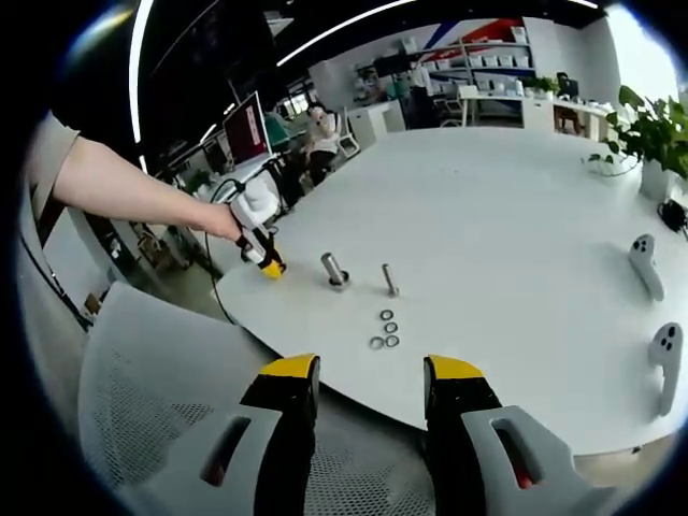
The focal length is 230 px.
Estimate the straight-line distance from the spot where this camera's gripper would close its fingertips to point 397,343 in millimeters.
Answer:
152

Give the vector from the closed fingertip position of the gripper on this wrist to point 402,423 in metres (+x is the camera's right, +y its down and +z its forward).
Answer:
(0.030, 0.118, 0.064)

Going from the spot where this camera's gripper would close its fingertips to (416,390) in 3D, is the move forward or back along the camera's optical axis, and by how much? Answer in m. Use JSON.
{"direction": "forward", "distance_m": 0.087}

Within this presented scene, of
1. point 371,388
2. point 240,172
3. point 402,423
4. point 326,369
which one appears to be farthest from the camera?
point 240,172

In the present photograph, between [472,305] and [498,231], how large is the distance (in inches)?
6.42

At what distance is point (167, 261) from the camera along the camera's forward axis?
2901 mm

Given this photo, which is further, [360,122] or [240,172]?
[360,122]

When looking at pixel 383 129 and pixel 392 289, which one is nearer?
pixel 392 289

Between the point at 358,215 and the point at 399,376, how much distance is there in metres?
0.383

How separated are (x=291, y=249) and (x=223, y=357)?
303 millimetres

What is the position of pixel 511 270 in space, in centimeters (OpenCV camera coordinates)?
(21.7, 1.8, 28.4)

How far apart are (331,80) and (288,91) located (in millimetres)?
985

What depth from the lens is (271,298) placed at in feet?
1.344

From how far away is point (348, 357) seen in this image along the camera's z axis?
0.273m

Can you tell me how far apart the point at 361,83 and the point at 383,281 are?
497.9cm

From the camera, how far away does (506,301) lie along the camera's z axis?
253 mm

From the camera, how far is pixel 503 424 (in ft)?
0.159

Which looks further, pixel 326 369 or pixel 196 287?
pixel 196 287

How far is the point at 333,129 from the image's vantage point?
2.012 m

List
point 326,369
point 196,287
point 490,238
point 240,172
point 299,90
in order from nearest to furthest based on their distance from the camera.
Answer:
point 326,369
point 490,238
point 240,172
point 196,287
point 299,90

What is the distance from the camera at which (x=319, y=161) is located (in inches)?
81.92

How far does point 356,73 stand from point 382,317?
208.02 inches

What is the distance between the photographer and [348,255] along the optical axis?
1.415 ft

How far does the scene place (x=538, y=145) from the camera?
0.567 metres

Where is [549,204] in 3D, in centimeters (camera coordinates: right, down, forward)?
(38.8, -11.1, 34.6)

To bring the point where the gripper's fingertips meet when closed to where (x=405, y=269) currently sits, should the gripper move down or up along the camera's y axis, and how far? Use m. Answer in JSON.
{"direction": "up", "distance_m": 0.038}

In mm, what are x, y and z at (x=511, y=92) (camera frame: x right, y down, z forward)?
(1776, -1983, 1737)
